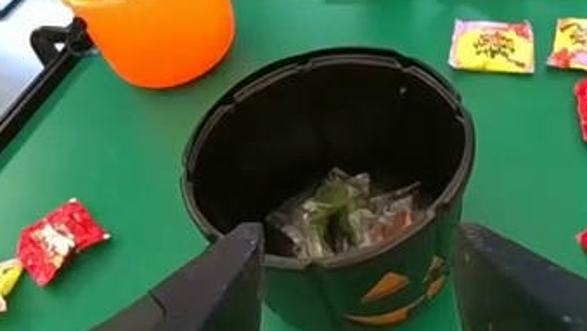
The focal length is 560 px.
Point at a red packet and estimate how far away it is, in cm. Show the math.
Pixel: (66, 233)
Edges: (23, 265), (88, 217)
Size in pixels = sqrt((88 - 23)^2 + (265 - 217)^2) = 81 px
Real size ≈ 6.8 cm
Depth = focal length * real size / size in pixels = 560 * 6.8 / 81 = 47.0 cm
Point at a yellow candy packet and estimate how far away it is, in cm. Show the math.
Pixel: (494, 45)
Edges: (452, 46), (532, 46)
Size in pixels = 532 - 452 = 80 px
Real size ≈ 7.4 cm
Depth = focal length * real size / size in pixels = 560 * 7.4 / 80 = 51.8 cm
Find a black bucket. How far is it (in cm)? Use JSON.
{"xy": [347, 108], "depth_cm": 41.9}
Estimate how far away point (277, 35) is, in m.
0.651
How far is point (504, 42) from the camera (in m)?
0.547
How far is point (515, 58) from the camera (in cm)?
52.9
